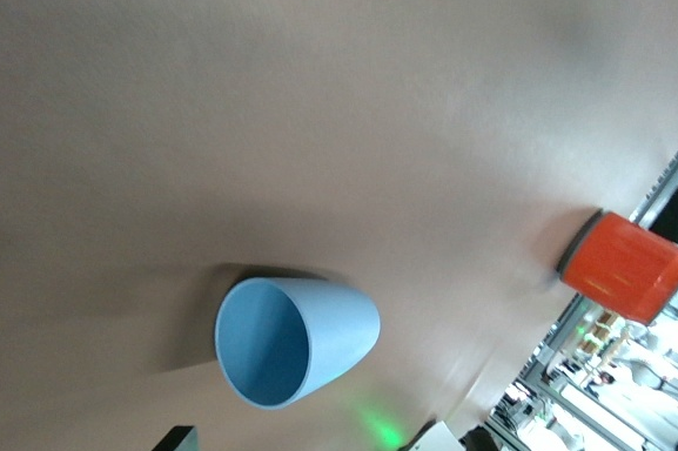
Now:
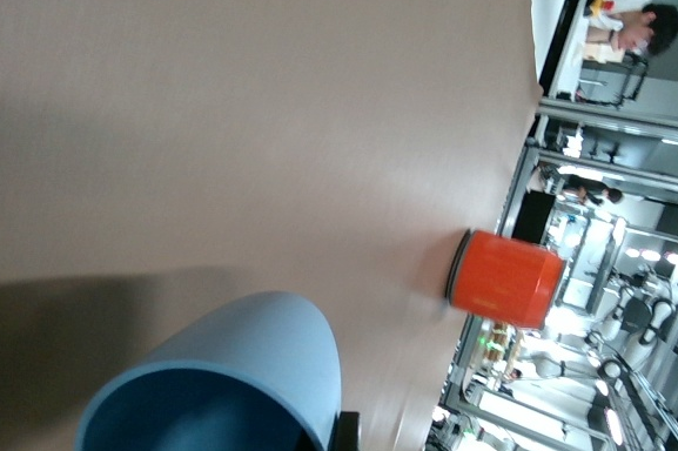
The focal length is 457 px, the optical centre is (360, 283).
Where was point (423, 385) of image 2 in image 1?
[509, 351]
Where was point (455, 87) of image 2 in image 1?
[629, 60]
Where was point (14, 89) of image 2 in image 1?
[316, 30]
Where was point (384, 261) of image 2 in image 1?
[511, 216]
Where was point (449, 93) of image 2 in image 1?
[621, 66]
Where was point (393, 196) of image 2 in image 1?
[536, 158]
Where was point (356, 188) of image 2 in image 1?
[506, 143]
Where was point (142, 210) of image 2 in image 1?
[356, 125]
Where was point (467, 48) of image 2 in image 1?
[655, 20]
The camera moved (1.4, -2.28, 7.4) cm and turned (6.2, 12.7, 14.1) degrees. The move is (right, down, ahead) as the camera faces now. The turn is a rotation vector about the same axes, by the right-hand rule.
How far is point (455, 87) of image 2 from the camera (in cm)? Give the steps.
In image 1: (629, 60)
Lens distortion: small
Corrected for the turn = (629, 60) rotated by (-6.2, -12.7, -14.1) degrees = (452, 94)
Shift in y = 94 - 87 = 7 px, too small to triangulate
Depth ≈ 57.5 cm
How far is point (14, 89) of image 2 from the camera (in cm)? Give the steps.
In image 1: (316, 30)
Lens distortion: small
Corrected for the turn = (316, 30) rotated by (-6.2, -12.7, -14.1) degrees = (159, 108)
Shift in x = 159 - 14 = 145 px
Pixels from centre = 159 - 360 = -201 px
Depth = (focal length · move right - pixels from centre · move ahead) / shift = (457 · 1.4 - (-201) · 7.4) / 145 = (639.8 - (-1487.4)) / 145 = 2127.2 / 145 = 14.7 cm
